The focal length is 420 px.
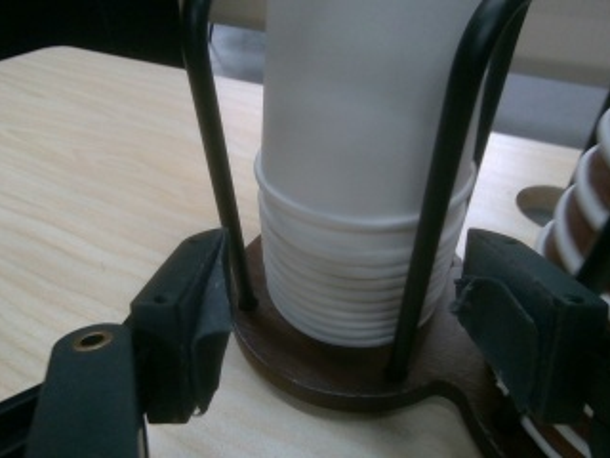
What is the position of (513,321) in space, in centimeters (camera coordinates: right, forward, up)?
(3.9, 7.6, -1.7)

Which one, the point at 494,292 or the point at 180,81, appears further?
the point at 180,81

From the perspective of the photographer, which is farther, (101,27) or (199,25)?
(101,27)

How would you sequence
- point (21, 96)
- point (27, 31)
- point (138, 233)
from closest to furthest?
point (138, 233)
point (21, 96)
point (27, 31)

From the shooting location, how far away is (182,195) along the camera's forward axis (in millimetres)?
255

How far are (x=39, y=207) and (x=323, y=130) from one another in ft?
0.704

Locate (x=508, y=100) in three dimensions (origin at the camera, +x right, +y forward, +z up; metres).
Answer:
(0.902, 1.824, 0.572)

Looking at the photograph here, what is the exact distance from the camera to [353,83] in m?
0.101

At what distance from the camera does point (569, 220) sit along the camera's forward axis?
4.19 inches

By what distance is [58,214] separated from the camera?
0.241 metres

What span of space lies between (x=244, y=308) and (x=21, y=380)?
90 mm

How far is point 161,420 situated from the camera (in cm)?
7.1

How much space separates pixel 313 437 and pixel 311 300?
0.153 feet

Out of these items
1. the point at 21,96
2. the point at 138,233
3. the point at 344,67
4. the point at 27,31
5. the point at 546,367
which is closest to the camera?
the point at 546,367

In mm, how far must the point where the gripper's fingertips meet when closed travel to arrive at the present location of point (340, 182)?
20

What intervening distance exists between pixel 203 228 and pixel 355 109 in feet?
0.480

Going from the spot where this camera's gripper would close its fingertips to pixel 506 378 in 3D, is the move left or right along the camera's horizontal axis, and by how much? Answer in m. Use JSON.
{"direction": "right", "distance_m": 0.029}

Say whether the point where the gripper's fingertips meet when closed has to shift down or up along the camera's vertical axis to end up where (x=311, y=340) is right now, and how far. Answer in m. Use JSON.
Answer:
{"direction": "down", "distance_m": 0.036}

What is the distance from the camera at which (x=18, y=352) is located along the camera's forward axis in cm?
17.0

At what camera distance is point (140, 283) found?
0.199m

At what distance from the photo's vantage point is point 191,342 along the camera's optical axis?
0.235ft

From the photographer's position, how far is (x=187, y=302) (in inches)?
2.77

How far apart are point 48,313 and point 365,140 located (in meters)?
0.164

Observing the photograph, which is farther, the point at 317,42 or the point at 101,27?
the point at 101,27

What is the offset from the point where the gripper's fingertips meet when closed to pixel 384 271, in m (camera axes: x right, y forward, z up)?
(0.015, 0.017, -0.007)

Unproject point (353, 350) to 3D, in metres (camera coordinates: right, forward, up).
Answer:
(0.018, 0.154, -0.045)

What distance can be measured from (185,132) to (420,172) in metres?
0.247
